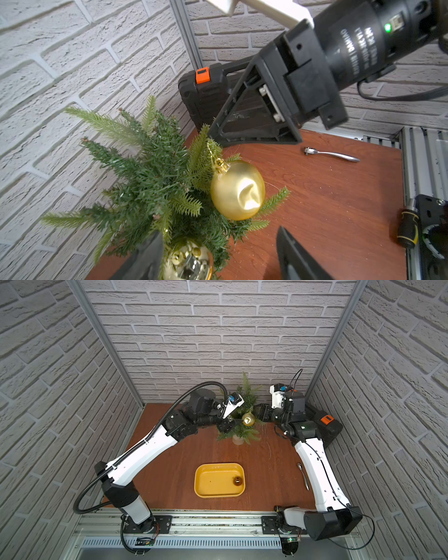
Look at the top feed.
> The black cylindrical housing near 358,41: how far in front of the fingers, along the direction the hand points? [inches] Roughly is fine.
2 inches
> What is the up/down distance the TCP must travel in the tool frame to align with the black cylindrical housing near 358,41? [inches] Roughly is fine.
up by 4 inches
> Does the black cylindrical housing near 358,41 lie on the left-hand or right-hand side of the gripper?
right
